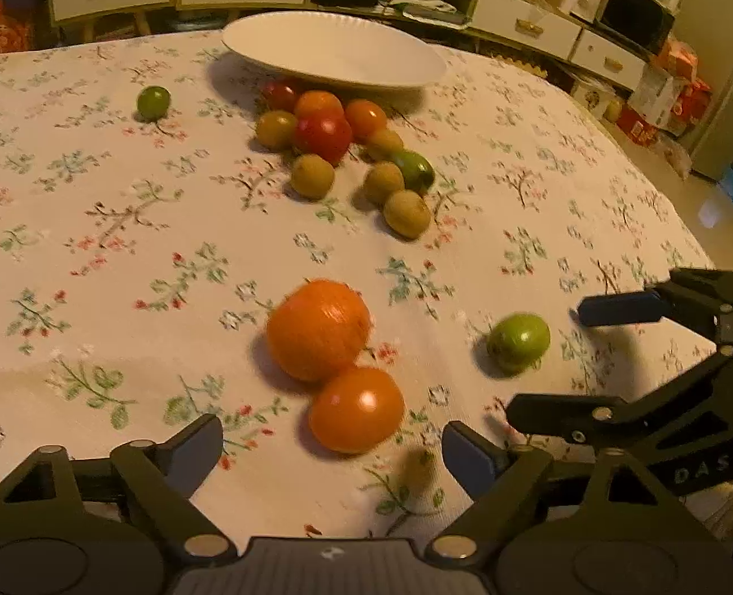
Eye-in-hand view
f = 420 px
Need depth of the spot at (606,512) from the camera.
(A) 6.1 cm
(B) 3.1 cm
A
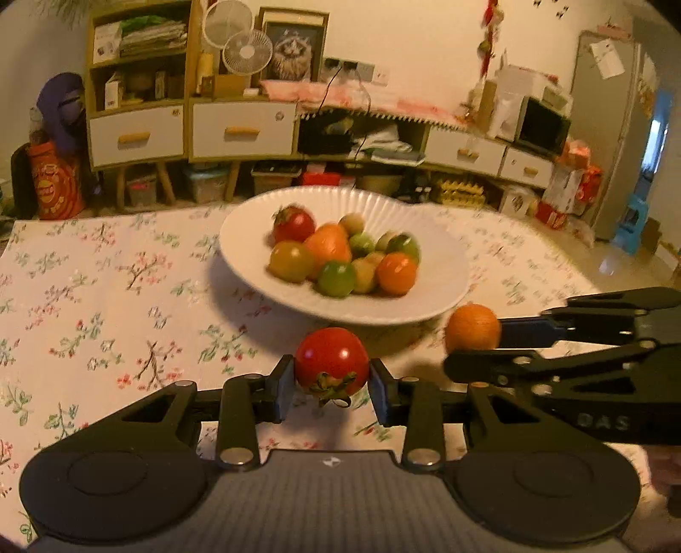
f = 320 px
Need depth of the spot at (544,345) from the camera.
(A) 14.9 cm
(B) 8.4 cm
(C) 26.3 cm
A
